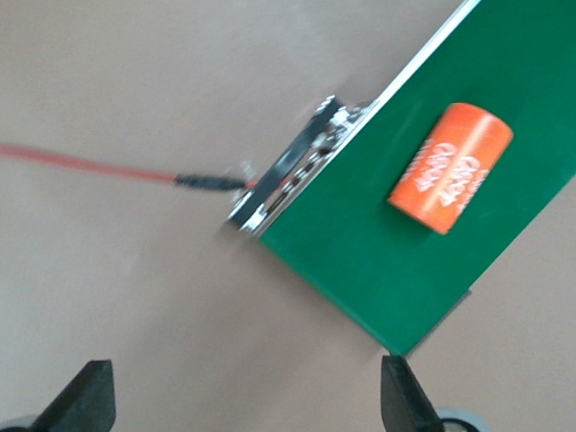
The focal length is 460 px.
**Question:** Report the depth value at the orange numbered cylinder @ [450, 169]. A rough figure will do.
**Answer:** 31 centimetres.

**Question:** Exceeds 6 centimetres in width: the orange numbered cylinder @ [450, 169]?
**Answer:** No

